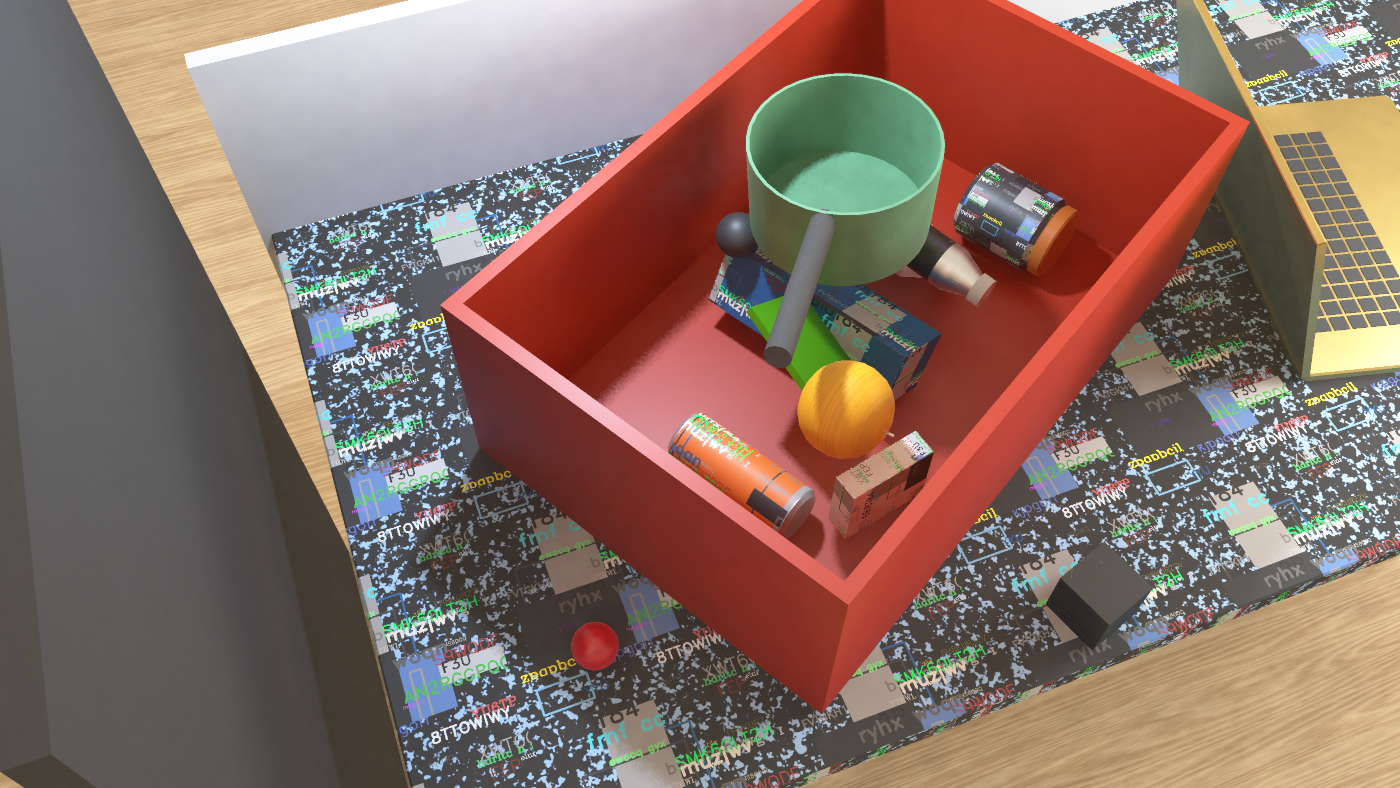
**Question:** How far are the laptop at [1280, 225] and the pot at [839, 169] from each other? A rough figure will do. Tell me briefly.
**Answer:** It's about 40 cm.

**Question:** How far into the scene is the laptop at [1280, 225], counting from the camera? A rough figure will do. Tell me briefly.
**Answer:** It's roughly 114 cm from the lens.

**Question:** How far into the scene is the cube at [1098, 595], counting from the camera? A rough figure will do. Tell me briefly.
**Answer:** About 105 cm.

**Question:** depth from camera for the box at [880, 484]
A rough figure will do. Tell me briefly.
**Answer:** Looks like 108 cm.

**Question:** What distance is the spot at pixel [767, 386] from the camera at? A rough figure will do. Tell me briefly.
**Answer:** Estimated at 123 cm.

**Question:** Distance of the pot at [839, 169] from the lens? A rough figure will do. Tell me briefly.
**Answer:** The depth is 119 cm.

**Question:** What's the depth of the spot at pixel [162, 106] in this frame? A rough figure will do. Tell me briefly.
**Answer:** The camera is 244 cm from the spot at pixel [162, 106].

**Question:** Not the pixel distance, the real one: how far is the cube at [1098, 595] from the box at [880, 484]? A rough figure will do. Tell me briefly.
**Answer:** approx 20 cm

